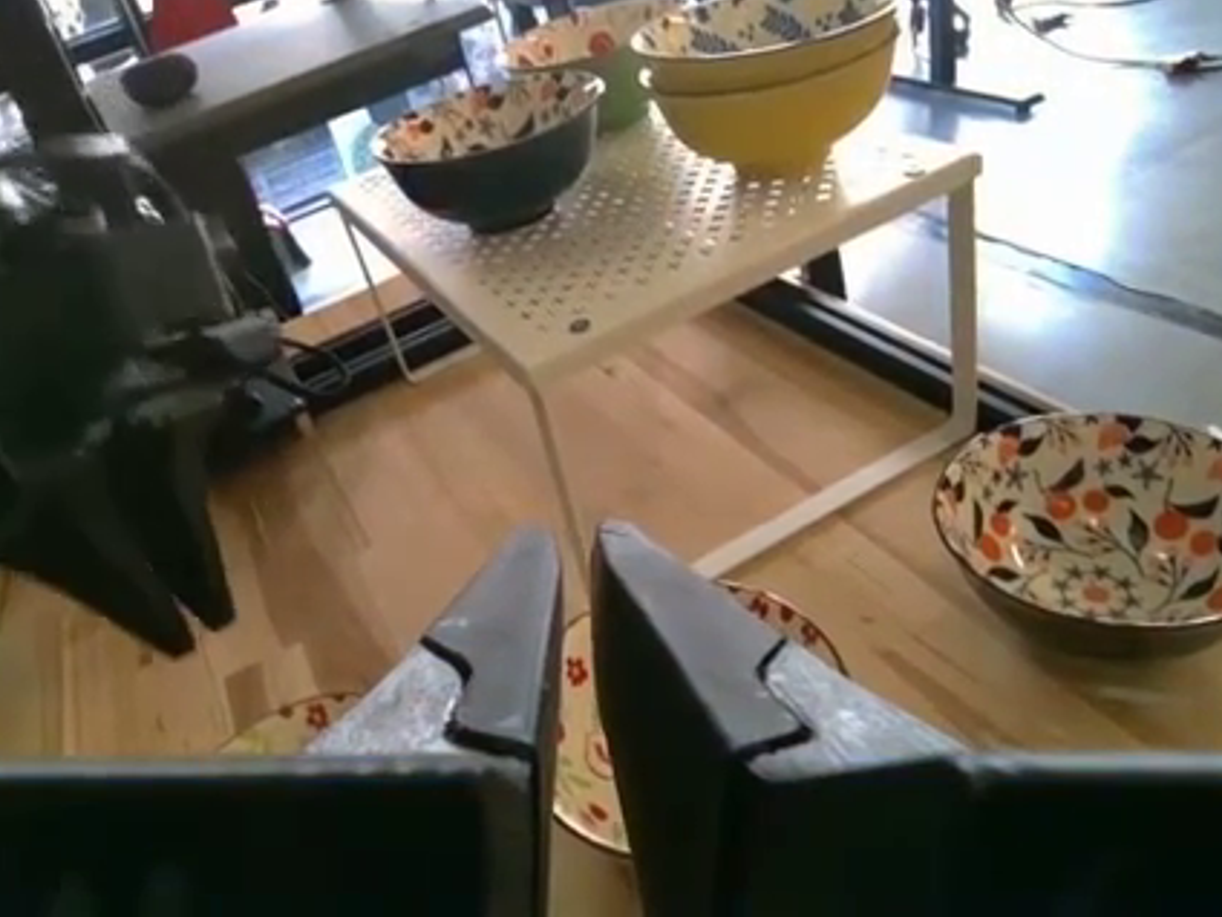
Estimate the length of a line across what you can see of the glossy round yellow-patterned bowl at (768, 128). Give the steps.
True span ~ 8.8 cm
Opposite edges: (688, 144), (885, 90)
Span in the image = sqrt((885 - 688)**2 + (144 - 90)**2) = 204 px
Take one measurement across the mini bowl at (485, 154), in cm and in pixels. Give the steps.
True span ~ 9.8 cm
Opposite edges: (399, 184), (593, 129)
Span in the image = sqrt((593 - 399)**2 + (184 - 129)**2) = 202 px
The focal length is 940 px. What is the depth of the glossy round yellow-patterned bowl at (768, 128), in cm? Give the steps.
Distance from the camera = focal length * true span / span in the image = 940 * 8.8 / 204 = 40.5 cm
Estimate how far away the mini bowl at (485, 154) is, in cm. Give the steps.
Distance from the camera = focal length * true span / span in the image = 940 * 9.8 / 202 = 45.6 cm
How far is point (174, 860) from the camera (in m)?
0.035
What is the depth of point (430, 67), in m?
1.109
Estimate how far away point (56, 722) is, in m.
0.499
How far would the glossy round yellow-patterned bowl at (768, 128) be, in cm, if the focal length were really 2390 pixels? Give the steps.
Distance from the camera = focal length * true span / span in the image = 2390 * 8.8 / 204 = 103.1 cm
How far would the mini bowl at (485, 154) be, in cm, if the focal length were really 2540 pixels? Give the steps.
Distance from the camera = focal length * true span / span in the image = 2540 * 9.8 / 202 = 123.2 cm
